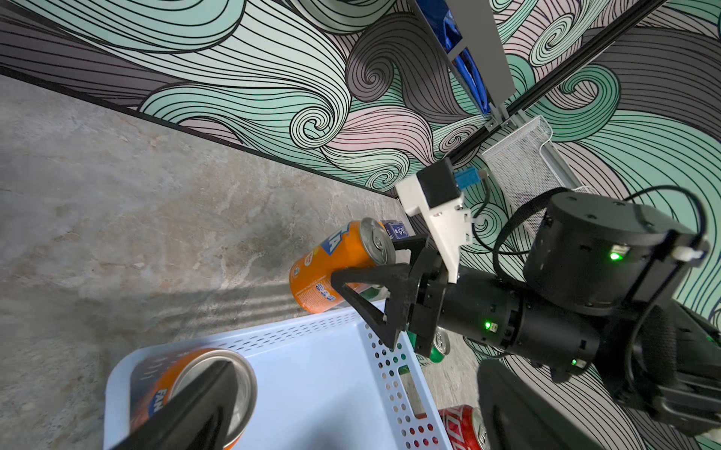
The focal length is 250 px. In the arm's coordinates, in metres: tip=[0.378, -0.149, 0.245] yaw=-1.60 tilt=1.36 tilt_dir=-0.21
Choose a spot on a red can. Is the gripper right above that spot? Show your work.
Red can: pixel (462, 417)
Where the gripper would land: below the picture
Gap right in the picture ≈ 0.326 m
Gap up in the picture ≈ 0.056 m
Picture right, in the arm's axes = (cos(yaw), sin(yaw)) = (cos(-1.60), sin(-1.60)) = (-0.029, -1.000)
Picture up, in the arm's axes = (-sin(yaw), cos(yaw)) = (1.000, -0.029)
Move = gap right · picture right + gap up · picture up = 0.326 · (-0.029, -1.000) + 0.056 · (1.000, -0.029) = (0.047, -0.328) m
New position = tip + move = (0.378, -0.149) + (0.047, -0.328) = (0.425, -0.477) m
Length of the move = √(0.047² + (-0.328)²) = 0.331 m
Lined up (within 0.02 m)? 0.331 ≥ 0.02, so no
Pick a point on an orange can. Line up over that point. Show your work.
Orange can: pixel (359, 246)
Where the gripper would land: below the picture
Gap right in the picture ≈ 0.049 m
Gap up in the picture ≈ 0.129 m
Picture right, in the arm's axes = (cos(yaw), sin(yaw)) = (cos(-1.60), sin(-1.60)) = (-0.029, -1.000)
Picture up, in the arm's axes = (-sin(yaw), cos(yaw)) = (1.000, -0.029)
Move = gap right · picture right + gap up · picture up = 0.049 · (-0.029, -1.000) + 0.129 · (1.000, -0.029) = (0.128, -0.053) m
New position = tip + move = (0.378, -0.149) + (0.128, -0.053) = (0.506, -0.202) m
Length of the move = √(0.128² + (-0.053)²) = 0.139 m
Lined up already (within 0.02 m)? 0.139 ≥ 0.02, so no
